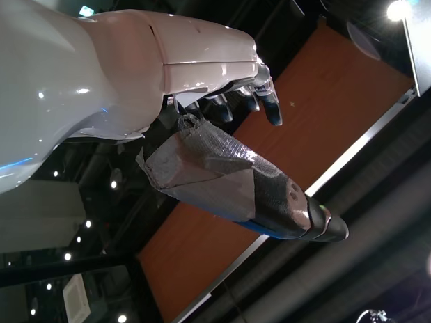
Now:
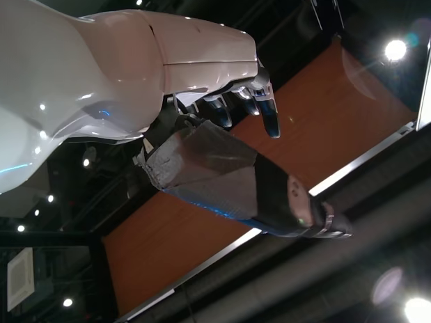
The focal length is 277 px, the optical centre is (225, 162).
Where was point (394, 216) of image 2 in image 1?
[429, 182]
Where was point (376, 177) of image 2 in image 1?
[402, 145]
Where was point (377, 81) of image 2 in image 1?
[369, 55]
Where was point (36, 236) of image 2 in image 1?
[80, 263]
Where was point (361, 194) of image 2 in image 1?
[390, 166]
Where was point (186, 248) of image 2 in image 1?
[215, 252]
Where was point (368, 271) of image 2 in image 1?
[412, 243]
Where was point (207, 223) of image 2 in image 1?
[230, 224]
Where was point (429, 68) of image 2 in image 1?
[410, 36]
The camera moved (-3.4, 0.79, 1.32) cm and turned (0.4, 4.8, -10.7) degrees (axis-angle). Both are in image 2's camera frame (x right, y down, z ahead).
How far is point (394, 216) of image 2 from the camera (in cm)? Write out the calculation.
Same point in image 1: (429, 182)
Lens distortion: small
Corrected for the turn = (429, 182) rotated by (-0.4, -4.8, 10.7) degrees = (389, 216)
Disparity in x = 389 - 394 = -5 px, too small to triangulate
Depth: about 243.9 cm
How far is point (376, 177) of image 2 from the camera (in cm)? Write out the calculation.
Same point in image 1: (402, 145)
Lens distortion: small
Corrected for the turn = (402, 145) rotated by (-0.4, -4.8, 10.7) degrees = (371, 177)
Disparity in x = 371 - 376 = -5 px, too small to triangulate
Depth: about 263.0 cm
